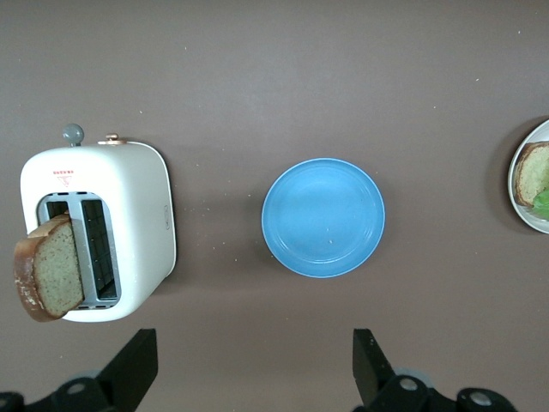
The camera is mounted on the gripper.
- Pushing it toward the image centre, which direction does the toaster go: right or left?
- Right
- Could a small leftward step, from the camera's view, help line the gripper up with the toaster?
- Yes
